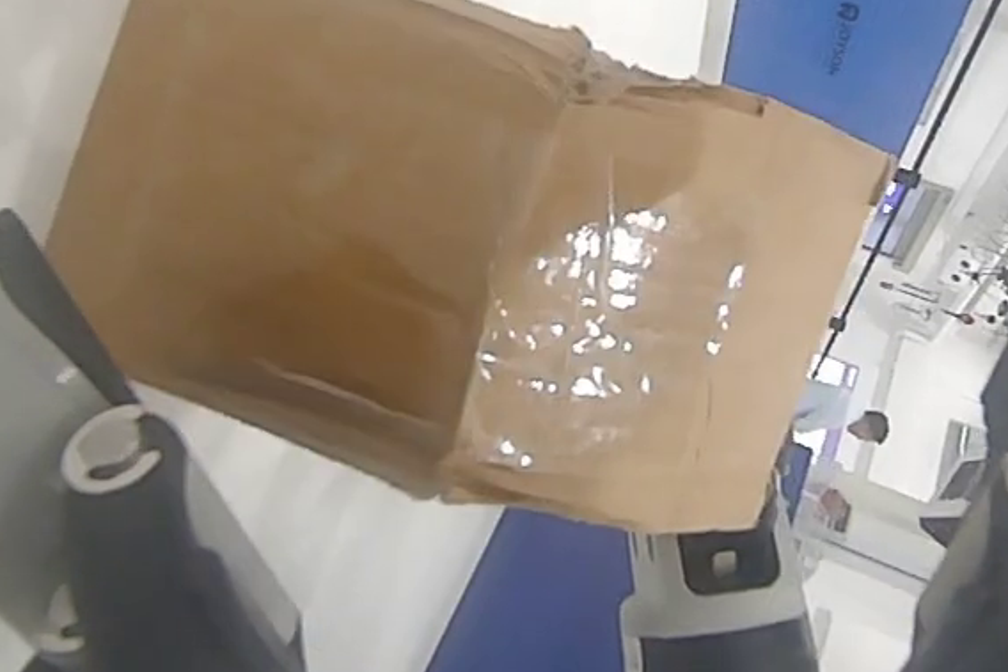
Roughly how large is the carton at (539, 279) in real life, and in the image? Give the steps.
Real span ≈ 12.7 cm
Opposite edges: (86, 120), (806, 373)
Span in pixels = √((806 − 86)² + (373 − 120)²) = 763 px
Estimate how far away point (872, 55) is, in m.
3.48
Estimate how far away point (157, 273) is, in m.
0.13
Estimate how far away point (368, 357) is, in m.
0.12
